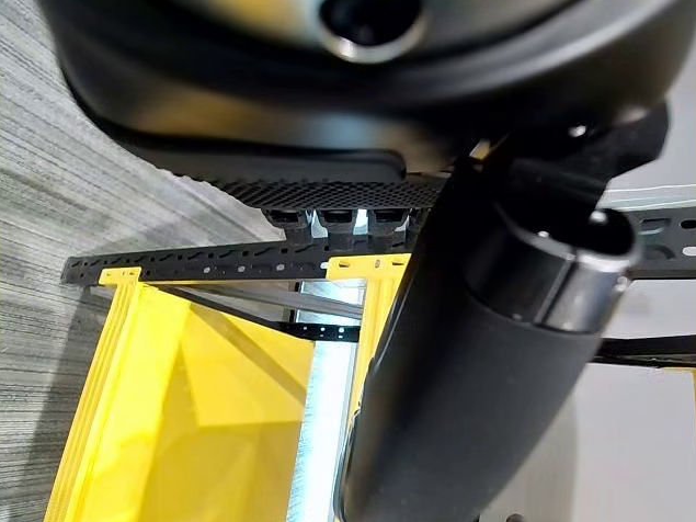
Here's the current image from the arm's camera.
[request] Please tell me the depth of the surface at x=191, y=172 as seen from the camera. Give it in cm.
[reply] roughly 7.2 centimeters
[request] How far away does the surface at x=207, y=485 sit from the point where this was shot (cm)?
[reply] roughly 51.9 centimeters
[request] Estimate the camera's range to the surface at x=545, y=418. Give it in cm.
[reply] roughly 6.0 centimeters
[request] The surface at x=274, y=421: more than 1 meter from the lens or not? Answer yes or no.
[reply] no
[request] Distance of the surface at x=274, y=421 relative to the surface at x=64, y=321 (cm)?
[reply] roughly 40.0 centimeters
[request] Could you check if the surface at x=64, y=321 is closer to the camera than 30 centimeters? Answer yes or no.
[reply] no
